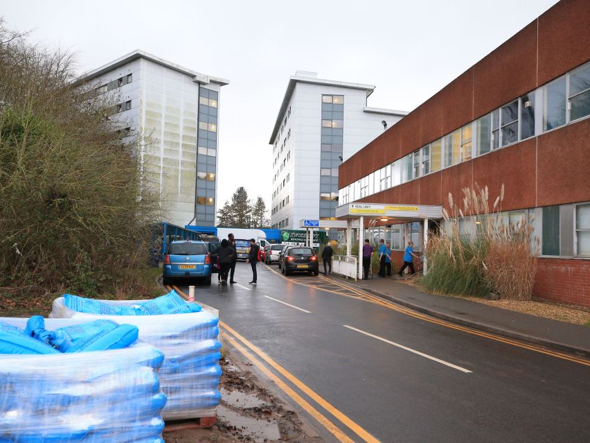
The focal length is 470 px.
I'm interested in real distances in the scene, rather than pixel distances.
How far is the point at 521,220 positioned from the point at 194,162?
165 ft

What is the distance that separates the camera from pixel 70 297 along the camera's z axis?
4569mm

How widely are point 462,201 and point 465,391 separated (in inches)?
604

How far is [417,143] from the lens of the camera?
24.9 meters

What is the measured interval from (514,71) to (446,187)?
6221 millimetres

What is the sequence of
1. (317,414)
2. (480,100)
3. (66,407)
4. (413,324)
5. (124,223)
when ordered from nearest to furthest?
(66,407), (317,414), (413,324), (124,223), (480,100)

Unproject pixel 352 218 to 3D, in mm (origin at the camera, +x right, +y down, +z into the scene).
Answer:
(2989, -144, 24579)

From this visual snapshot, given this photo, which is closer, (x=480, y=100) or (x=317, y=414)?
(x=317, y=414)

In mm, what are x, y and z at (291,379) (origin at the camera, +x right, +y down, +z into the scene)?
(-41, 2012, 5954)

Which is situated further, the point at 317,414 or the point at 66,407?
the point at 317,414

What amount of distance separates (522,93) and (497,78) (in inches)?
72.7

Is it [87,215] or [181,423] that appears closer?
[181,423]

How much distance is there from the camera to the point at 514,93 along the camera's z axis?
53.7 feet

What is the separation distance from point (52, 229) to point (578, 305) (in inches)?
533

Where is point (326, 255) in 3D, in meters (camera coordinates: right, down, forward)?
(1.64, 1.78, 24.52)

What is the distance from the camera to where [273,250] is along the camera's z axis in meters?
37.2

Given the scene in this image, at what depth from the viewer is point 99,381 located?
2671mm

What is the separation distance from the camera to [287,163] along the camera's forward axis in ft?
233

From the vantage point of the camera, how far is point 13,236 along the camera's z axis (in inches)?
380

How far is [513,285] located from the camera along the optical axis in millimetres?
13592

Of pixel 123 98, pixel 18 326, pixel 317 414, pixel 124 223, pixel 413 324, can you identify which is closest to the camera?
pixel 18 326

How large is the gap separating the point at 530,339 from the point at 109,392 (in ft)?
28.0

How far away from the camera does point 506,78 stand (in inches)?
665
